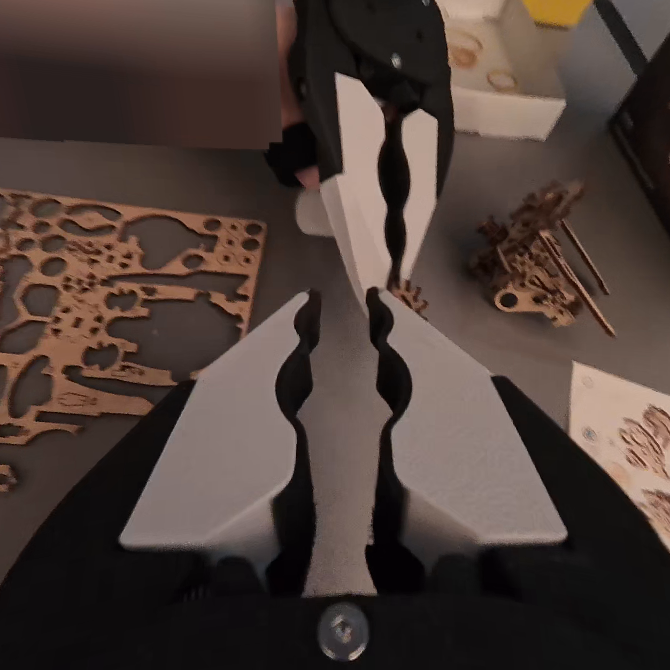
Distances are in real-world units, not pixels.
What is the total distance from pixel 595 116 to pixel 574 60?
0.288ft

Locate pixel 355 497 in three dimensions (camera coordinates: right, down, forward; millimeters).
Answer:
(11, 76, 203)

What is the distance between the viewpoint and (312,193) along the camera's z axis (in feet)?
0.704

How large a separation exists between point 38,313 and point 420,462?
232 millimetres

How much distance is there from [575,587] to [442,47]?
23.1cm

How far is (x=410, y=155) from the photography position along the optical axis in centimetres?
19.8

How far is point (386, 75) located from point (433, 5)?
4.9 cm

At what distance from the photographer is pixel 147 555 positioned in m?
0.064

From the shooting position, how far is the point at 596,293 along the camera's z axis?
0.278 meters

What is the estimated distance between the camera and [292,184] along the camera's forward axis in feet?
0.842

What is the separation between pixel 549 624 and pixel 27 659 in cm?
6.2

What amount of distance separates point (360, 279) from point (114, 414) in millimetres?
133

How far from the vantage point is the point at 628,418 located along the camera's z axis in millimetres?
235

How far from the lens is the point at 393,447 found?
78 millimetres

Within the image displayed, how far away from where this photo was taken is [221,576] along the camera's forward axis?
0.196 ft

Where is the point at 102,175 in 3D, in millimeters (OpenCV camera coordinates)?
(-147, -103, 280)

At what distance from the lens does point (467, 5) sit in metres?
0.418

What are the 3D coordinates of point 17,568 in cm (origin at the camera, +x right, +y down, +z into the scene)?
(-4.4, 3.2, 6.3)
